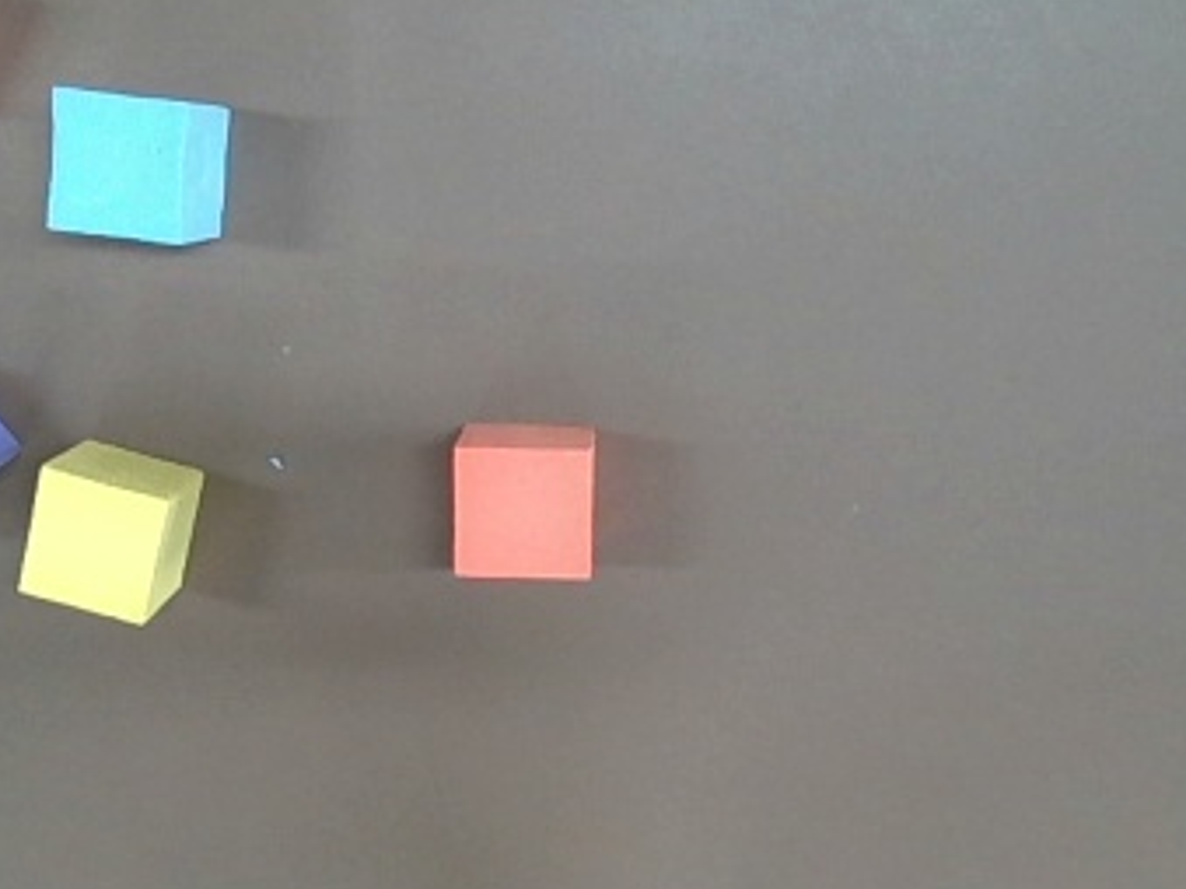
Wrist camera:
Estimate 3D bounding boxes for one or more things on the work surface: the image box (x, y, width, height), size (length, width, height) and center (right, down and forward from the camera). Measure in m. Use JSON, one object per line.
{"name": "blue cube", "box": [45, 88, 186, 157], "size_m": [0.068, 0.059, 0.059], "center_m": [-0.195, -0.123, 0.601]}
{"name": "orange cube", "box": [455, 424, 143, 157], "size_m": [0.062, 0.059, 0.059], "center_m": [-0.029, 0.022, 0.629]}
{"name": "yellow cube", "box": [17, 441, 186, 185], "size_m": [0.070, 0.069, 0.060], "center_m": [-0.220, 0.036, 0.633]}

